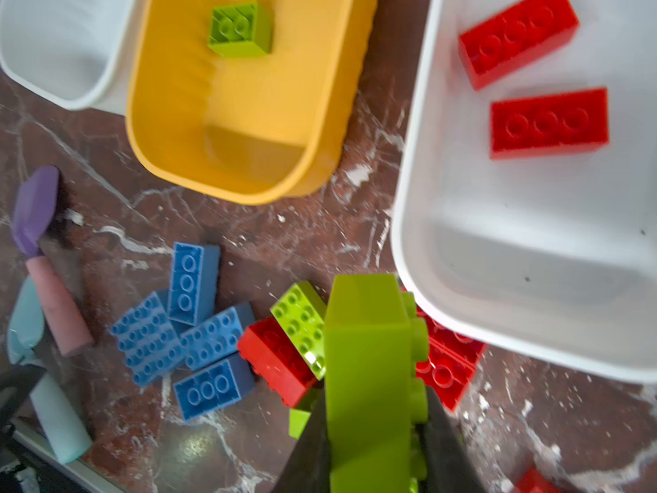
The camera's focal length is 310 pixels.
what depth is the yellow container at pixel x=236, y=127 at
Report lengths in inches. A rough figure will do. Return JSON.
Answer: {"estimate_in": 11}
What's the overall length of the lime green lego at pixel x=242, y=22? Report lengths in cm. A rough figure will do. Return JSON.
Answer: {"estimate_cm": 6}
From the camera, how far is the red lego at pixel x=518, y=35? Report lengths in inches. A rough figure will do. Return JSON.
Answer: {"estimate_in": 8}
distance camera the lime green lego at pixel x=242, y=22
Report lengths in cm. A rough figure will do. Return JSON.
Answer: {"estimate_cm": 25}
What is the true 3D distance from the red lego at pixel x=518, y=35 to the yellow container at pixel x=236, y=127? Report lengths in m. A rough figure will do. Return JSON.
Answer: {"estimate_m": 0.23}
